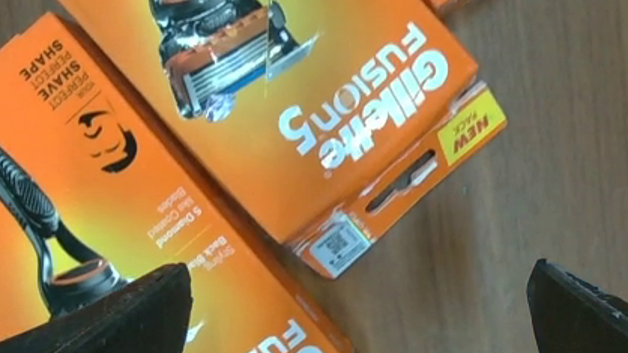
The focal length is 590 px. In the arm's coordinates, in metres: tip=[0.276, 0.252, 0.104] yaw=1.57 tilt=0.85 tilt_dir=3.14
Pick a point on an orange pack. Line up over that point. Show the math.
Orange pack: pixel (283, 51)
Going straight down, the gripper lands at: (359, 243)
Error right in the picture ≈ -0.028 m
Error up in the picture ≈ 0.072 m
Picture right, in the arm's axes = (cos(yaw), sin(yaw)) = (cos(1.57), sin(1.57)) = (0.001, 1.000)
Picture up, in the arm's axes = (-sin(yaw), cos(yaw)) = (-1.000, 0.001)
Move = error right × picture right + error up × picture up = -0.028 × (0.001, 1.000) + 0.072 × (-1.000, 0.001) = (-0.072, -0.028) m
Goal = tip + move = (0.276, 0.252) + (-0.072, -0.028) = (0.204, 0.224) m
Distance to move = √((-0.072)² + (-0.028)²) = 0.077 m
Lined up before the move (within 0.02 m)? 0.077 ≥ 0.02, so no
